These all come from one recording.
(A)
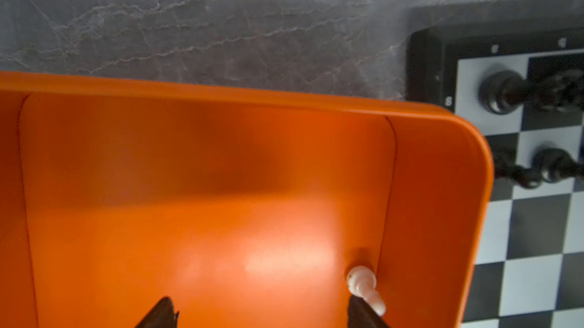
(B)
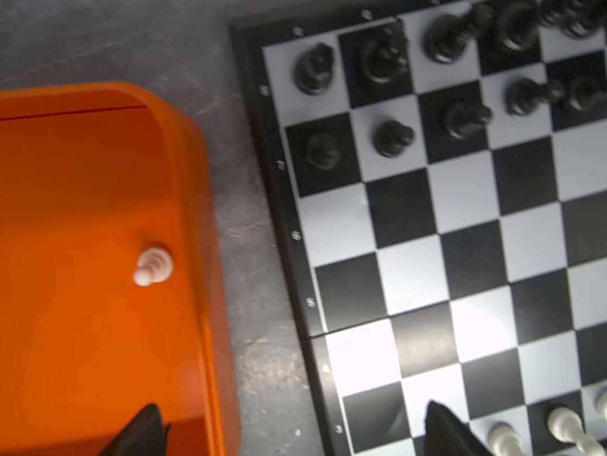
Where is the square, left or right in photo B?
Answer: right
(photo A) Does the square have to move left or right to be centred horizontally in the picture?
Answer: left
